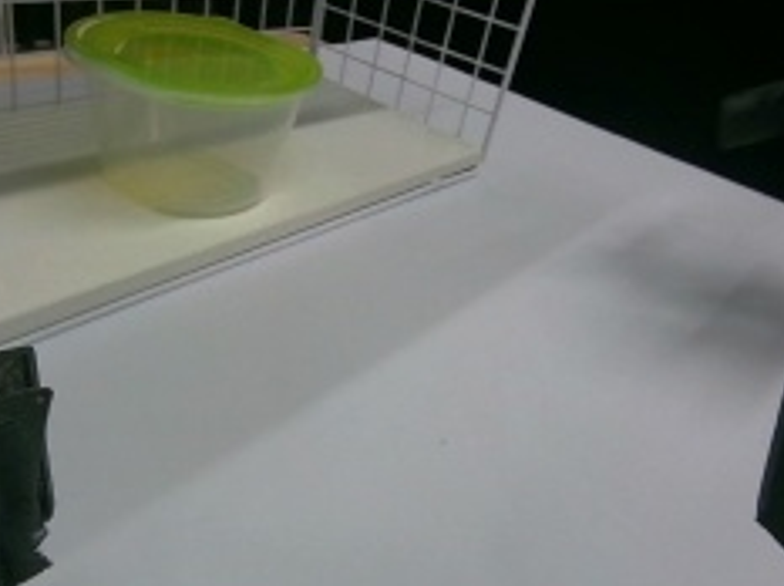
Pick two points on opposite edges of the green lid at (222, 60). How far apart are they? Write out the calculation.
Actual size ≈ 10.7 cm
Endpoints: (64, 40), (321, 73)
Size in pixels = sqrt((321 - 64)^2 + (73 - 40)^2) = 259 px
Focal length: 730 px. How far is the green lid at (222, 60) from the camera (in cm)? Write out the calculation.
Depth = focal length * actual size / size in pixels = 730 * 10.7 / 259 = 30.2 cm
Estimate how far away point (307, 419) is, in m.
0.255
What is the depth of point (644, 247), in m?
0.431
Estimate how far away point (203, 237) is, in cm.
31.3
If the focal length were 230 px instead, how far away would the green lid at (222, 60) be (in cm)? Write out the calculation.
Depth = focal length * actual size / size in pixels = 230 * 10.7 / 259 = 9.5 cm
